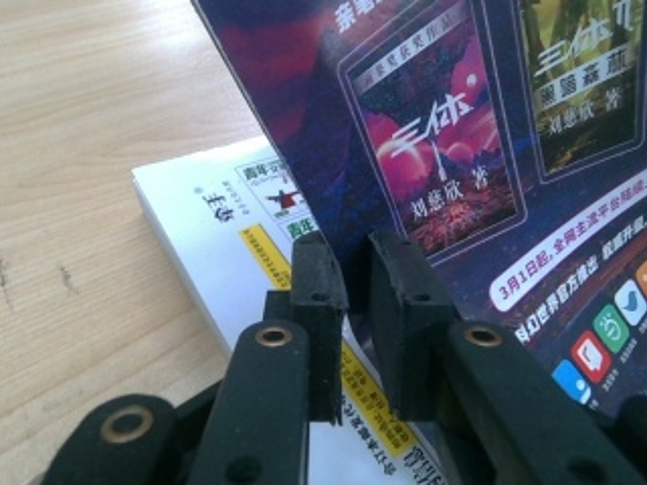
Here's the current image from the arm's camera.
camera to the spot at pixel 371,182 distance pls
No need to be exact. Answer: Close to 4 inches.
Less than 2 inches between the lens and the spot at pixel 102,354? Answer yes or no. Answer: no
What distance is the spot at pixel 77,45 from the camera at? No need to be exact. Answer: Maybe 11 inches.
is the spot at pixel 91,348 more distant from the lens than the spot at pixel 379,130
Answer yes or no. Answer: yes
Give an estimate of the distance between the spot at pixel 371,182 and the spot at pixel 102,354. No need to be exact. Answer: roughly 5 inches
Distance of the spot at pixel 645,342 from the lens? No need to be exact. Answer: It's 6 inches away.
